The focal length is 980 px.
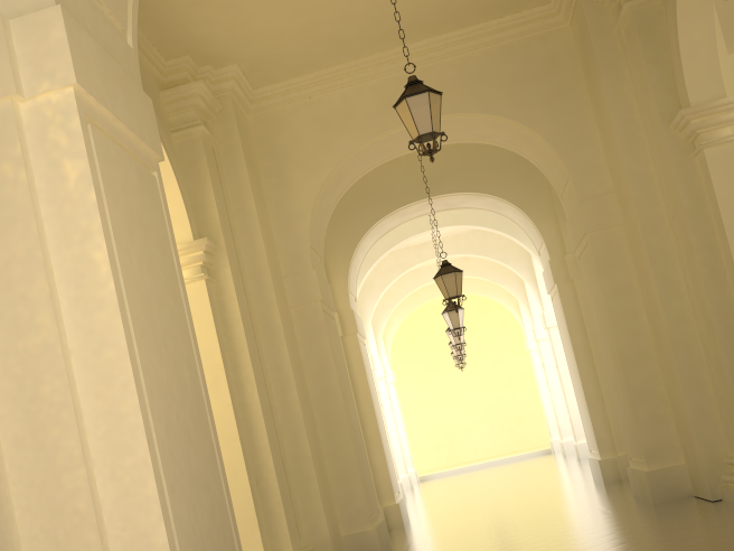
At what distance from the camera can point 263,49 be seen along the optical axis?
12.5 meters

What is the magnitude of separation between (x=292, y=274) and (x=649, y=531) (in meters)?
5.75

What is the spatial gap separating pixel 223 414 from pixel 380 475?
22.3ft

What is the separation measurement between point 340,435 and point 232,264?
9.36 feet

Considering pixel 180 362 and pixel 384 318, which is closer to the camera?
pixel 180 362

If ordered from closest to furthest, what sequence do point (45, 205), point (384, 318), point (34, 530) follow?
point (34, 530), point (45, 205), point (384, 318)

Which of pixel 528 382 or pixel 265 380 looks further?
pixel 528 382

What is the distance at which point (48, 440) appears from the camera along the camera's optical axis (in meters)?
4.63

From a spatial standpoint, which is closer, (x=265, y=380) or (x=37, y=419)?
(x=37, y=419)

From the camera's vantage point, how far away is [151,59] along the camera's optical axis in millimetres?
11704

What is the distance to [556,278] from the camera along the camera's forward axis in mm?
17537

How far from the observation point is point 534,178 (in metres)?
17.9

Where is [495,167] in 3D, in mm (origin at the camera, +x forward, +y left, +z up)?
(17980, -2255, 1889)

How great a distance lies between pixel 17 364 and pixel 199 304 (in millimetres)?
6639

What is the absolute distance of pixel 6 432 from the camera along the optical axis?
466cm

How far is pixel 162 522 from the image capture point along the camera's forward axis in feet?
15.1

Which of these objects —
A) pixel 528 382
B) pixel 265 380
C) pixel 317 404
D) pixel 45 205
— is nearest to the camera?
pixel 45 205

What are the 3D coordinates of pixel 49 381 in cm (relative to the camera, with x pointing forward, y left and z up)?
(467, 155, -51)

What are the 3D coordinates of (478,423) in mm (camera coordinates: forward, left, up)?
(39089, -4418, -5919)

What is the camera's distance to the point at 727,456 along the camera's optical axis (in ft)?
37.9

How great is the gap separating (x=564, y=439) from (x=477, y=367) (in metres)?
9.98

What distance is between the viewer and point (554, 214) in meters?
17.7

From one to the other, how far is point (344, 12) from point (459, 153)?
250 inches
